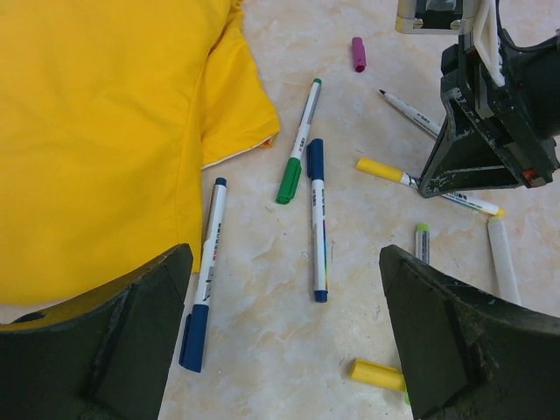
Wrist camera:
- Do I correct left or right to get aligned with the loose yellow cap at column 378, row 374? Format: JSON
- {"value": "right"}
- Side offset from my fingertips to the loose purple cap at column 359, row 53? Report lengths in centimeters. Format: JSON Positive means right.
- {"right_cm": 8}
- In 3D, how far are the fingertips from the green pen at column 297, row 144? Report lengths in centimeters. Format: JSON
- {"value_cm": 17}
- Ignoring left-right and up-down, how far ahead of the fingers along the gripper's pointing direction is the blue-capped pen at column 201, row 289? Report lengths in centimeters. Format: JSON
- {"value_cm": 3}
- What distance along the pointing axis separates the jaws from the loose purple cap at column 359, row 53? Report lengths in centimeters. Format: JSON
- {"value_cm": 28}
